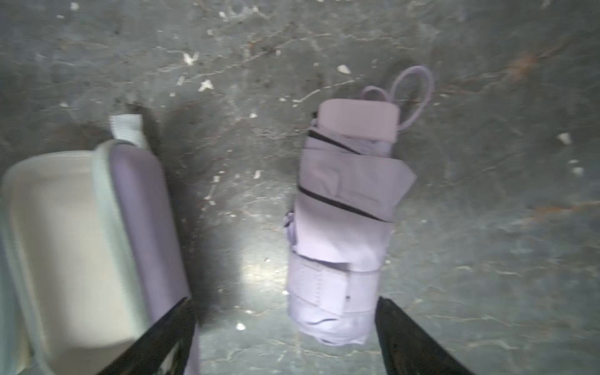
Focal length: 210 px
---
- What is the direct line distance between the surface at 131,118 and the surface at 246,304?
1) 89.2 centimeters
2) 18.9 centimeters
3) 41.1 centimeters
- 2
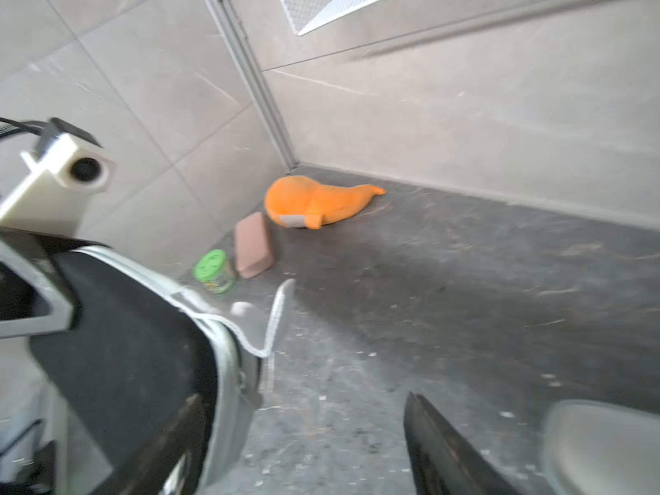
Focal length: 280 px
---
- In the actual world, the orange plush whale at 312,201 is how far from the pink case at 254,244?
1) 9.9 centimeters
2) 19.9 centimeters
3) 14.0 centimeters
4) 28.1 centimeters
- 3
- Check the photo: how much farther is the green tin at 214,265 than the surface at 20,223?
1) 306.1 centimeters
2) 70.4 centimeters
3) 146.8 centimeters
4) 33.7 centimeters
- 4
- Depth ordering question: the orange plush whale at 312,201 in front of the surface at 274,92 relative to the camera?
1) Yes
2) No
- 1
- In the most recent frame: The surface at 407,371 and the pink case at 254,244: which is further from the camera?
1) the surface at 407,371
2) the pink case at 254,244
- 2
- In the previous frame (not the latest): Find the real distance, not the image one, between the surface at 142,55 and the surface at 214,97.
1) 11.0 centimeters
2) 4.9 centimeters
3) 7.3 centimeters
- 3
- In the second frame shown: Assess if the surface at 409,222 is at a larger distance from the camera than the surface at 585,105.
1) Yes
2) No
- 1
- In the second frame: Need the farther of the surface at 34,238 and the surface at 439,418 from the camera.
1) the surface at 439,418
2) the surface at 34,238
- 2
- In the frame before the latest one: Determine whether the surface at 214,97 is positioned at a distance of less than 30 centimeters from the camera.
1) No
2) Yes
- 2
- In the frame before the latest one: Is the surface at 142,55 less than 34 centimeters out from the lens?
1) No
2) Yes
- 2
